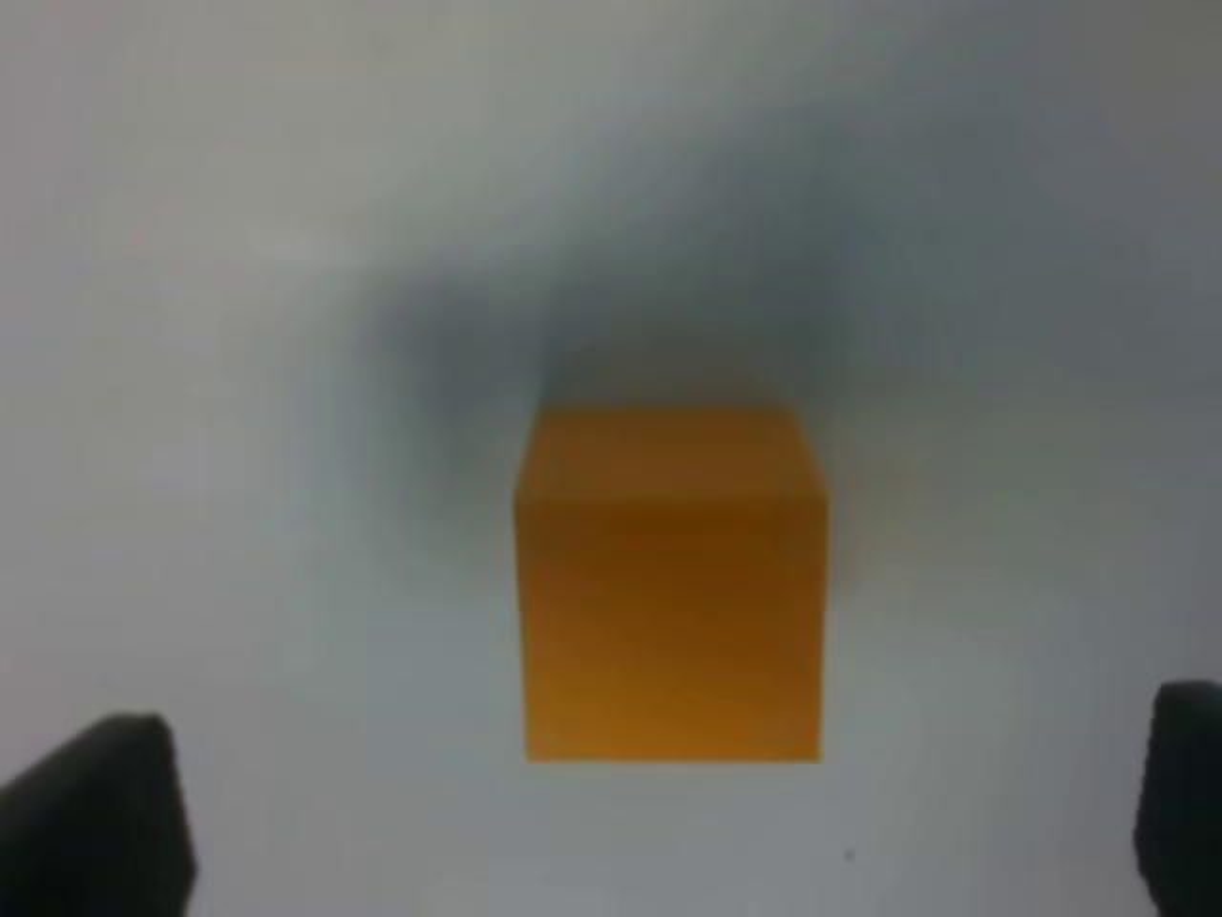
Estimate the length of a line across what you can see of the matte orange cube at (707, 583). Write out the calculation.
Physical size ≈ 3.9 cm
Edge pixels: (518, 583), (825, 583)
Apparent size = 825 − 518 = 307 px
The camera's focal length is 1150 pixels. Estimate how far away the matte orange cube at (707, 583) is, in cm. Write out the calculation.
Depth = focal length × physical size ÷ apparent size = 1150 × 3.9 ÷ 307 = 14.6 cm
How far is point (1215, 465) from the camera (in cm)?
17.2
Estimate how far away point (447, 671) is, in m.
0.189
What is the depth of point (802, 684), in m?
0.151
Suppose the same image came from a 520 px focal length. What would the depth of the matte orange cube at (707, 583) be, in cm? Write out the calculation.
Depth = focal length × physical size ÷ apparent size = 520 × 3.9 ÷ 307 = 6.6 cm
